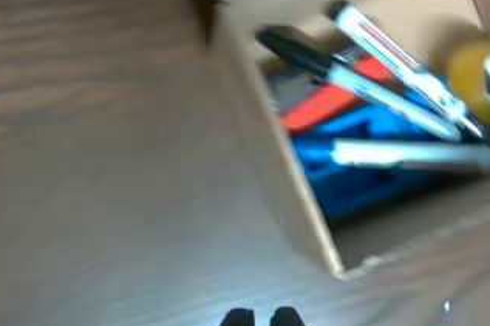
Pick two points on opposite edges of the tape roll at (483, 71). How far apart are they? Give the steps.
True span ≈ 5.2 cm
Opposite edges: (486, 40), (486, 124)
Apparent span = 124 - 40 = 84 px
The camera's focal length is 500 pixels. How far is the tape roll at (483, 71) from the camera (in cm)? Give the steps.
Distance from the camera = focal length * true span / apparent span = 500 * 5.2 / 84 = 31.0 cm
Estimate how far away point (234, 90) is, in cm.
29.1
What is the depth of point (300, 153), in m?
0.292
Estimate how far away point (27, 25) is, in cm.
30.4
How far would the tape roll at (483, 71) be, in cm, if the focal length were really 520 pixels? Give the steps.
Distance from the camera = focal length * true span / apparent span = 520 * 5.2 / 84 = 32.2 cm
